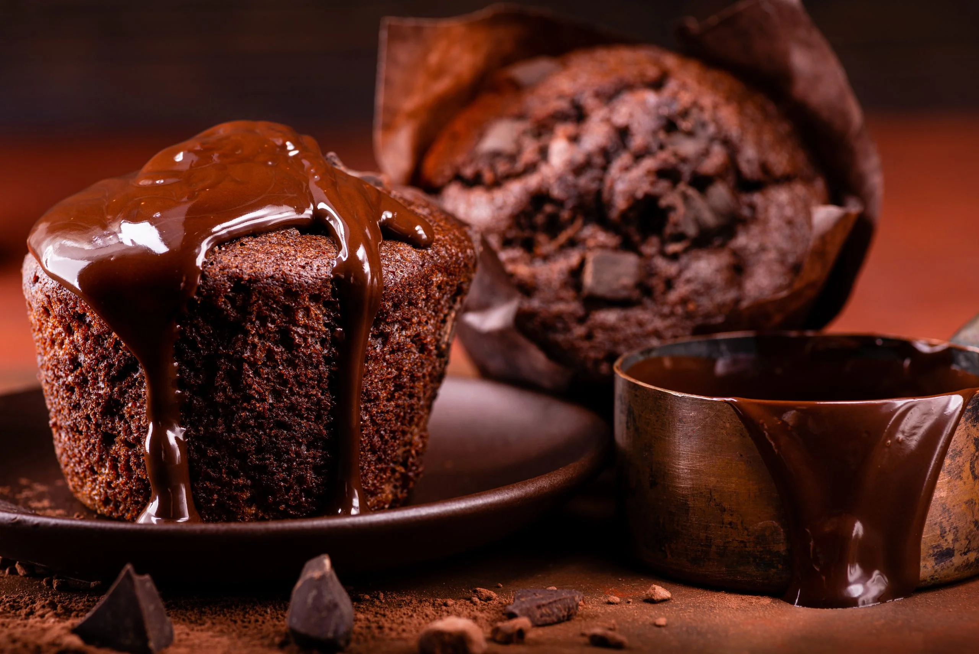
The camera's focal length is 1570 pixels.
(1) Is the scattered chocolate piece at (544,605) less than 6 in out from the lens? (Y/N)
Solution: N
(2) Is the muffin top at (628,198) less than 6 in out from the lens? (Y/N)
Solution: N
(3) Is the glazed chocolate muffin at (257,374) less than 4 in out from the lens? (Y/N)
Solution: N
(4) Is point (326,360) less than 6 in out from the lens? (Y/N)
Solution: N
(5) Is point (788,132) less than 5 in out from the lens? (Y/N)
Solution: N
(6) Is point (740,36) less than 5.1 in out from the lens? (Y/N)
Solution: N
